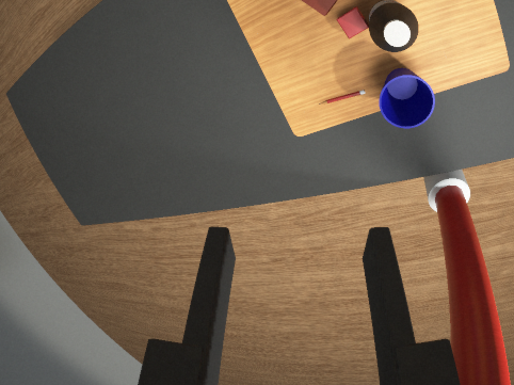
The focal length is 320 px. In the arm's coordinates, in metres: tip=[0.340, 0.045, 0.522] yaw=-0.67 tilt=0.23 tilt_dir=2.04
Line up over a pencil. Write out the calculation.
Pencil: at (343, 97)
Spot straight below the gripper: (353, 45)
Error right in the picture ≈ -0.012 m
Error up in the picture ≈ -0.093 m
Picture right, in the arm's axes = (cos(yaw), sin(yaw)) = (cos(-0.67), sin(-0.67)) = (0.784, -0.621)
Picture up, in the arm's axes = (-sin(yaw), cos(yaw)) = (0.621, 0.784)
Move = error right × picture right + error up × picture up = -0.012 × (0.784, -0.621) + (-0.093) × (0.621, 0.784) = (-0.067, -0.065) m
New position = tip + move = (0.340, 0.045) + (-0.067, -0.065) = (0.273, -0.020) m
Length of the move = √((-0.067)² + (-0.065)²) = 0.093 m
Already lined up (within 0.02 m)? 0.093 ≥ 0.02, so no
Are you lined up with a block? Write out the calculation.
Block: at (353, 22)
Spot straight below the gripper: (353, 45)
Error right in the picture ≈ -0.001 m
Error up in the picture ≈ 0.044 m
Picture right, in the arm's axes = (cos(yaw), sin(yaw)) = (cos(-0.67), sin(-0.67)) = (0.784, -0.621)
Picture up, in the arm's axes = (-sin(yaw), cos(yaw)) = (0.621, 0.784)
Move = error right × picture right + error up × picture up = -0.001 × (0.784, -0.621) + 0.044 × (0.621, 0.784) = (0.027, 0.035) m
New position = tip + move = (0.340, 0.045) + (0.027, 0.035) = (0.367, 0.080) m
Length of the move = √(0.027² + 0.035²) = 0.044 m
Lined up (within 0.02 m)? 0.044 ≥ 0.02, so no
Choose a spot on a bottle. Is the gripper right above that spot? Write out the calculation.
Bottle: at (394, 28)
Spot straight below the gripper: (353, 45)
Error right in the picture ≈ 0.050 m
Error up in the picture ≈ 0.058 m
Picture right, in the arm's axes = (cos(yaw), sin(yaw)) = (cos(-0.67), sin(-0.67)) = (0.784, -0.621)
Picture up, in the arm's axes = (-sin(yaw), cos(yaw)) = (0.621, 0.784)
Move = error right × picture right + error up × picture up = 0.050 × (0.784, -0.621) + 0.058 × (0.621, 0.784) = (0.075, 0.014) m
New position = tip + move = (0.340, 0.045) + (0.075, 0.014) = (0.415, 0.059) m
Length of the move = √(0.075² + 0.014²) = 0.076 m
Lined up (within 0.02 m)? 0.076 ≥ 0.02, so no
